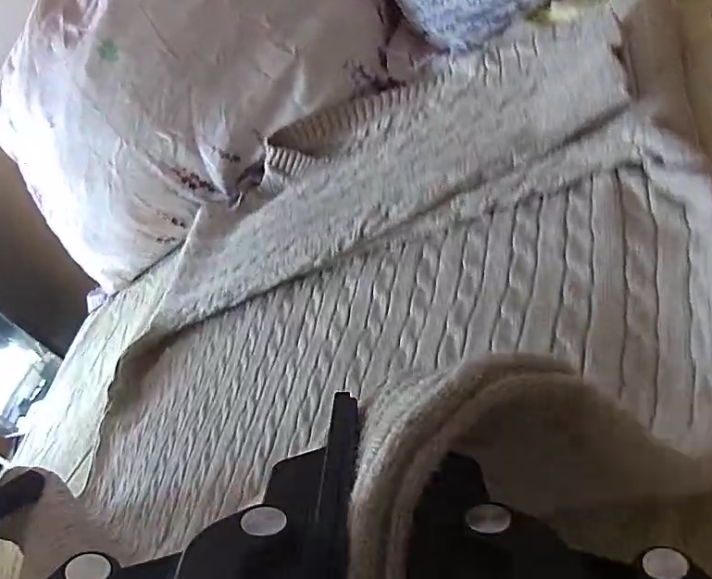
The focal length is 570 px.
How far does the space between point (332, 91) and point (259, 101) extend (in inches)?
2.52

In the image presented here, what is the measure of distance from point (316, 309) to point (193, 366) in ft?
0.422

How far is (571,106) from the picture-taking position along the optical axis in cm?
23.5

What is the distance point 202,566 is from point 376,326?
0.208m

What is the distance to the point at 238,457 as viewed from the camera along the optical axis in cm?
28.6

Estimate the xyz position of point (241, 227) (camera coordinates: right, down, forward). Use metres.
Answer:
(-0.096, -0.052, 0.472)

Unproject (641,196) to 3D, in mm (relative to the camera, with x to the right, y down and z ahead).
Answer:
(111, -35, 202)

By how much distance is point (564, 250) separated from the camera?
21.8 cm

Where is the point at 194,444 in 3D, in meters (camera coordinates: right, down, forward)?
(-0.097, 0.094, 0.328)

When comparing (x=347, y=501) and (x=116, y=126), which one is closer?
(x=347, y=501)

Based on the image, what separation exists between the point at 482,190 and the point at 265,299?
17.9 centimetres

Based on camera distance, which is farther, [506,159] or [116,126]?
[116,126]

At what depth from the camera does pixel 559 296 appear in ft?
0.669

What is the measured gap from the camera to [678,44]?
9.15 inches

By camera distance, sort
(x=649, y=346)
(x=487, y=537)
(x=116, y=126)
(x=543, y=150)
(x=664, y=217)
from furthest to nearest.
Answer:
(x=116, y=126), (x=543, y=150), (x=664, y=217), (x=649, y=346), (x=487, y=537)

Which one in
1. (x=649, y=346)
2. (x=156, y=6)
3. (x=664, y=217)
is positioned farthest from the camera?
(x=156, y=6)

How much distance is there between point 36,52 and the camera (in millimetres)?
488

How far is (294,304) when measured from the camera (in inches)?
13.93

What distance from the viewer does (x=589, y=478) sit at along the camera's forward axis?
12.4 cm

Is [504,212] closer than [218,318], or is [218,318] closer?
[504,212]

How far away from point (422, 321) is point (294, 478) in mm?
163

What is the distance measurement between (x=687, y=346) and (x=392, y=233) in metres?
0.194

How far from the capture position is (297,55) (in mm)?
440
